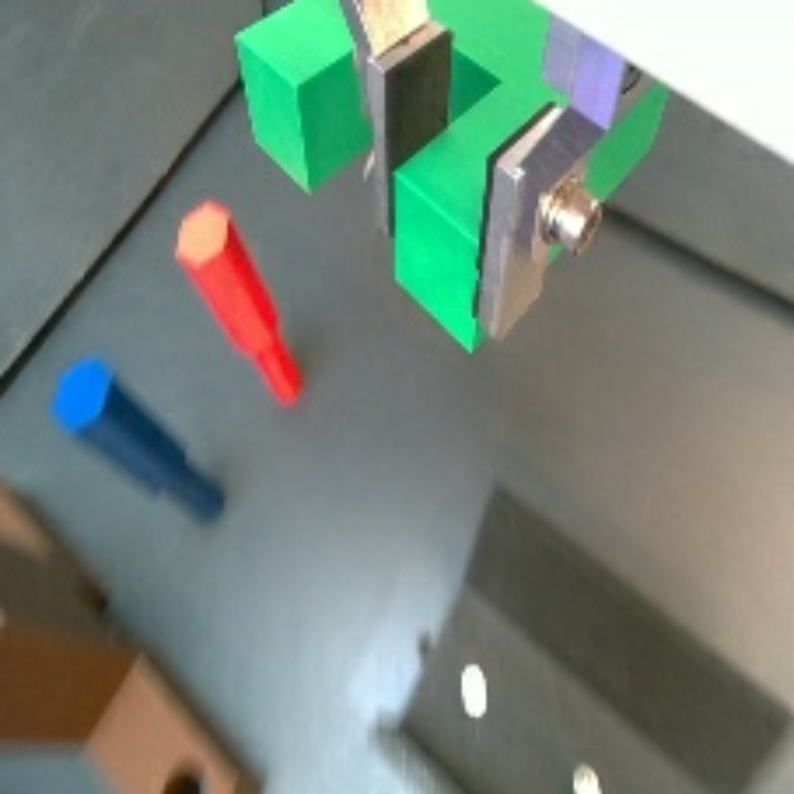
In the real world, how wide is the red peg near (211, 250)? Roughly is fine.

2 cm.

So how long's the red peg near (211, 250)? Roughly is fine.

10 cm.

